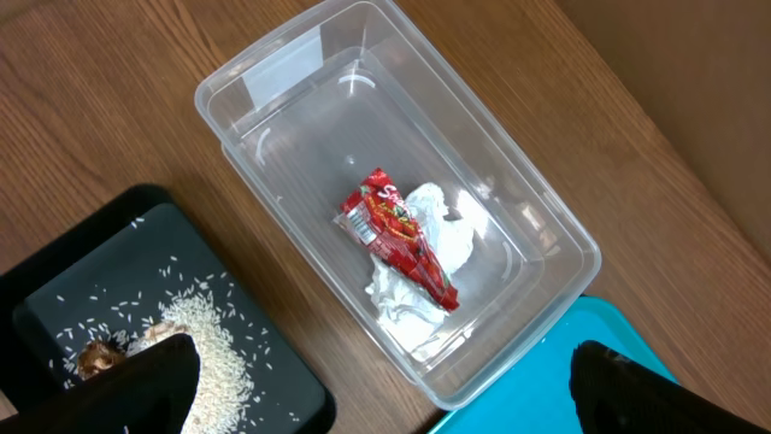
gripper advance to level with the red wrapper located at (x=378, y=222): 23.0 cm.
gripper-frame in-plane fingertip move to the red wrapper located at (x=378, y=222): Left: 0.7 cm / down: 7.9 cm.
